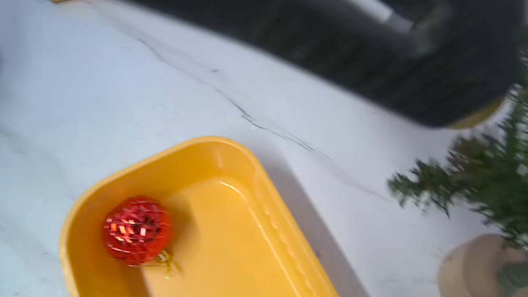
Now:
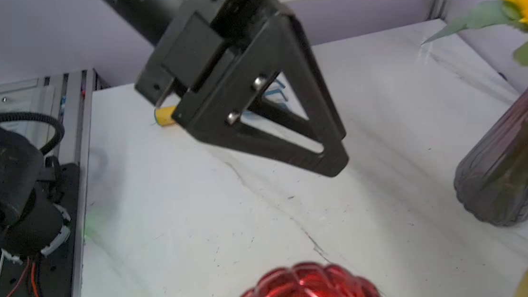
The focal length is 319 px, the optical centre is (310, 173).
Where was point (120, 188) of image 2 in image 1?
[11, 70]
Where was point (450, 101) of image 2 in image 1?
out of view
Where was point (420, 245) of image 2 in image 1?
[346, 106]
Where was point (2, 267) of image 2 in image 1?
out of view
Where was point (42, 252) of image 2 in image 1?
out of view
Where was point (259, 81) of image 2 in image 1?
moved
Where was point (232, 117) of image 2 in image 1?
moved
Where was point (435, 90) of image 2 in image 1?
out of view
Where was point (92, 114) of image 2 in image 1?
out of view
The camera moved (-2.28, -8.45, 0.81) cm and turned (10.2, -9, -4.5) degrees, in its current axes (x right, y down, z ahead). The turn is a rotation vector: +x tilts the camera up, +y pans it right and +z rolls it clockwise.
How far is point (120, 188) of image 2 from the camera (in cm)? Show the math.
In image 1: (11, 70)
Lens distortion: small, but non-square pixels can throw off triangulation
Depth ≈ 43.7 cm
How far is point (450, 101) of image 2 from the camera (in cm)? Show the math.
In image 1: out of view, so can't triangulate
Depth ≈ 55.2 cm
